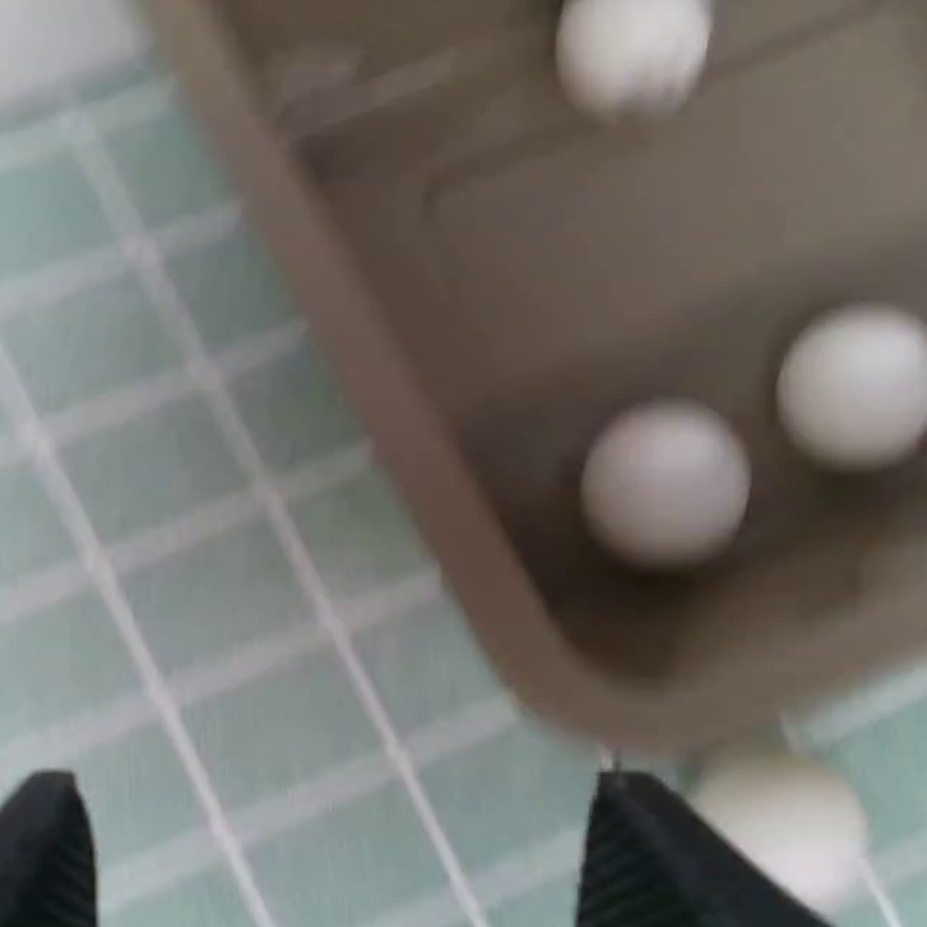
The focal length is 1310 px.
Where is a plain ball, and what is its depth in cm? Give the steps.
Pixel: (668, 462)
Edge pixels: (582, 484), (749, 484)
Size in the image = 749 − 582 = 167 px
Physical size ≈ 4.0 cm
Distance from the camera = focal length × physical size / size in the image = 1310 × 4.0 / 167 = 31.4 cm
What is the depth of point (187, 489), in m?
0.333
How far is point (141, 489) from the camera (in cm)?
33.2
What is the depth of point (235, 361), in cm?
34.2
